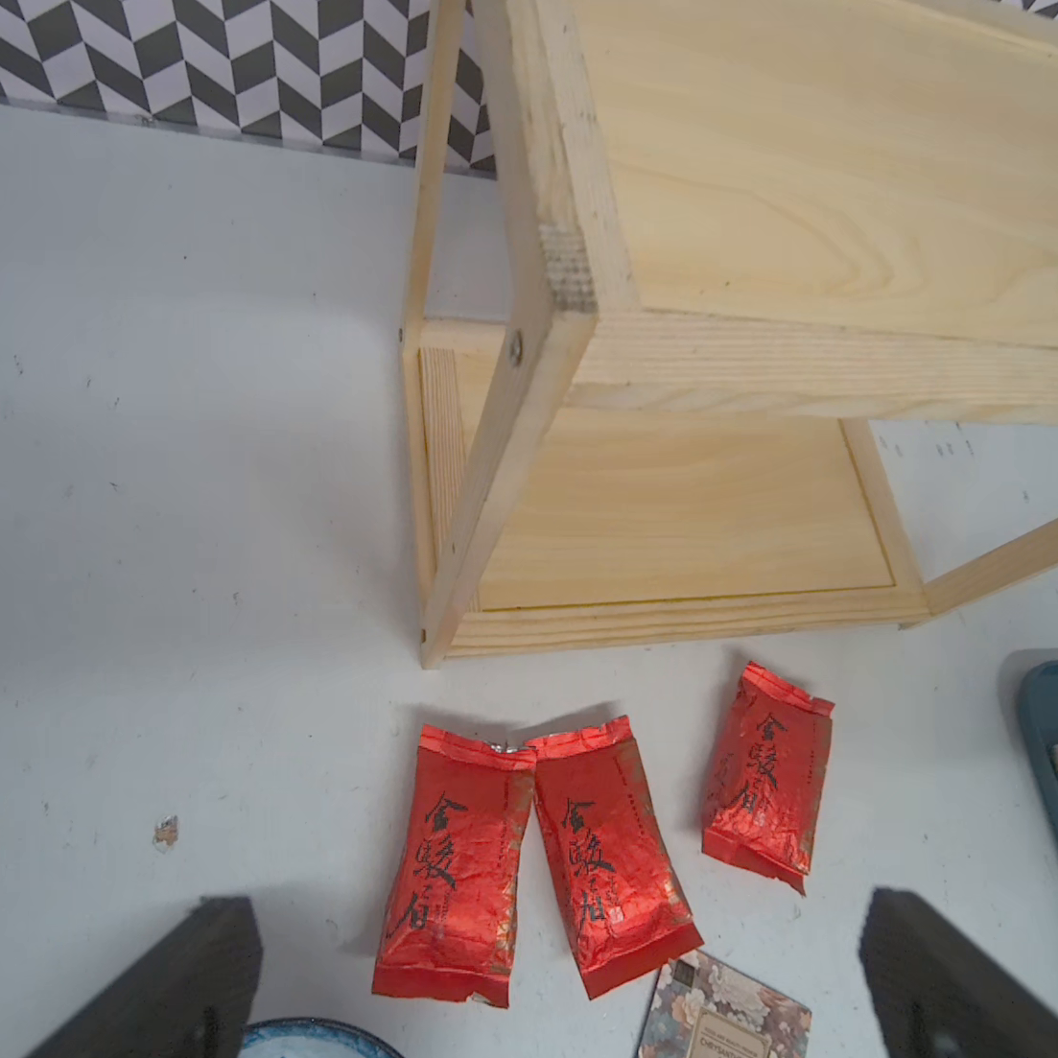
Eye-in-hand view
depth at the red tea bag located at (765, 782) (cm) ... 32
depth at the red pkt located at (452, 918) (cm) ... 26
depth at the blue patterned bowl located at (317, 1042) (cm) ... 23
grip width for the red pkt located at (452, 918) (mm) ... 48
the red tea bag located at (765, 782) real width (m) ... 0.05
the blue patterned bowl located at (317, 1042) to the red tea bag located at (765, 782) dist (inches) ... 9
